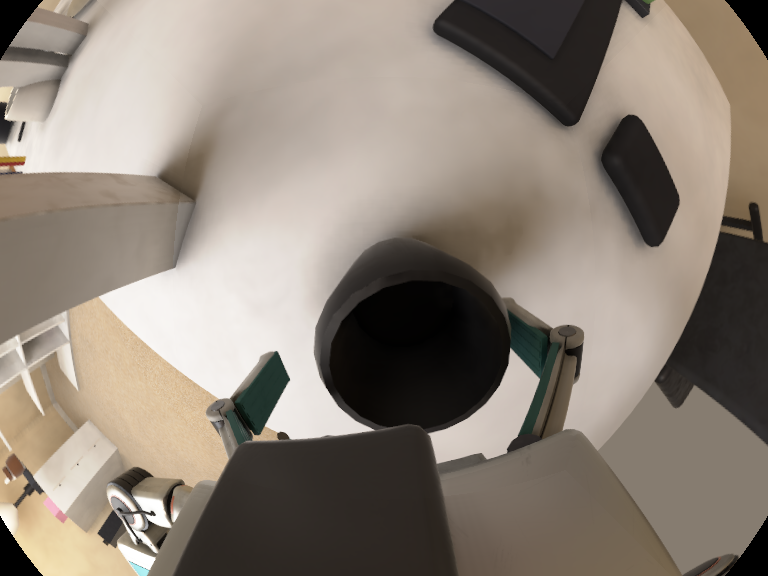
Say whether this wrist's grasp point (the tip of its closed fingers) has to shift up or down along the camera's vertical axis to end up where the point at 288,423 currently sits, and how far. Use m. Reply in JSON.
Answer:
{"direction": "down", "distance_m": 0.110}

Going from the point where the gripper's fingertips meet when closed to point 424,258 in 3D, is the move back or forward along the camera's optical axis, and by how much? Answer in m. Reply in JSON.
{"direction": "back", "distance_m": 0.065}

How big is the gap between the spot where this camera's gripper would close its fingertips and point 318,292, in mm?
78

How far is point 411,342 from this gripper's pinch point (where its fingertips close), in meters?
0.042

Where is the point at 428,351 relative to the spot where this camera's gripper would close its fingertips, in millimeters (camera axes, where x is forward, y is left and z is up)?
(20, -31, -10)

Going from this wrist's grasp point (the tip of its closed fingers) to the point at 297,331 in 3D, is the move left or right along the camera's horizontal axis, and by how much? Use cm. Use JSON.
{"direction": "left", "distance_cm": 7.7}

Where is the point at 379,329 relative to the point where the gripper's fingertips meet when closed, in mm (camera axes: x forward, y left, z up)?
(33, 5, 5)

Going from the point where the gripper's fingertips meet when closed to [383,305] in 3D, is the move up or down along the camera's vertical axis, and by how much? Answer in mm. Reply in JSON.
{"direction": "up", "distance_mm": 23}

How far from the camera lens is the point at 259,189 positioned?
0.628ft

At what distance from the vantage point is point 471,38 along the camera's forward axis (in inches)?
5.49

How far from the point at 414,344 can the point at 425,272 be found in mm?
118

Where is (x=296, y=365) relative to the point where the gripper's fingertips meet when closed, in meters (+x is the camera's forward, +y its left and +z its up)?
(0.064, 0.082, -0.035)

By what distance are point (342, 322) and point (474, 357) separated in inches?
3.01

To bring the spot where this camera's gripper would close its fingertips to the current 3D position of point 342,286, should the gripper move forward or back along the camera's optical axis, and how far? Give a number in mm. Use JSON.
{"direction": "back", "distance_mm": 61}

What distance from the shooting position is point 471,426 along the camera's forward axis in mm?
257

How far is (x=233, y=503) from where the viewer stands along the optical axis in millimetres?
22

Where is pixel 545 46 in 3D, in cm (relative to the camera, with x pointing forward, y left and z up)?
(13.2, -13.7, 20.5)

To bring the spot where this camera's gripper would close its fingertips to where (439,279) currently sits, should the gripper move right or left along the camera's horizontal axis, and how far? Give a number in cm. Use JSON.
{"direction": "right", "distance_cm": 1.9}

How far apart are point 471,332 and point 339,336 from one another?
76 millimetres

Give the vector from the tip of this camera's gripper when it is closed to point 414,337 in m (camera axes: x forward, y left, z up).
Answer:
(0.035, -0.022, -0.002)
